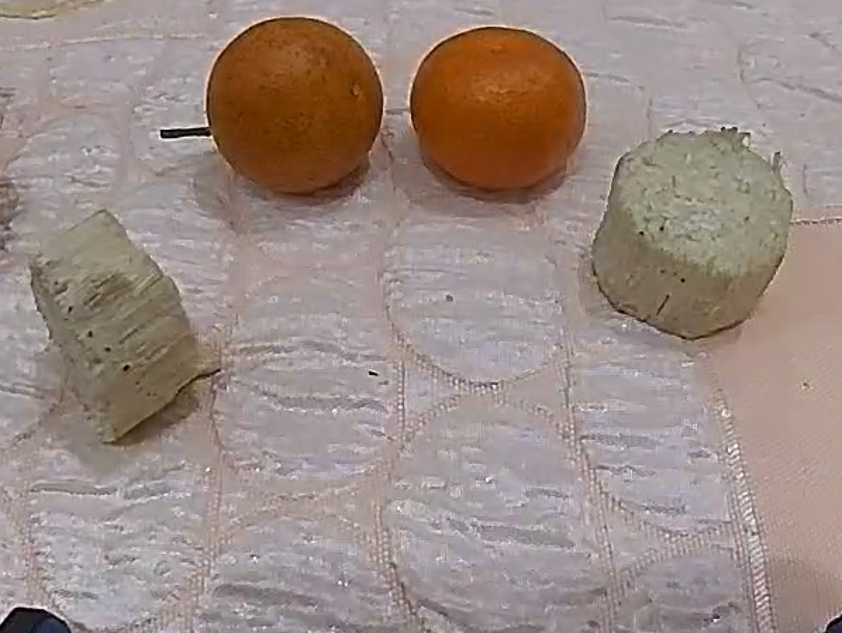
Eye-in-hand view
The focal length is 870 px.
If someone said the orange at (496,100) is to the right of the pale round chunk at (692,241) in this photo, would they be right?
no
If you stood in front of the camera, facing it, which way, right or left, would you turn your head to look straight at the pale round chunk?
left
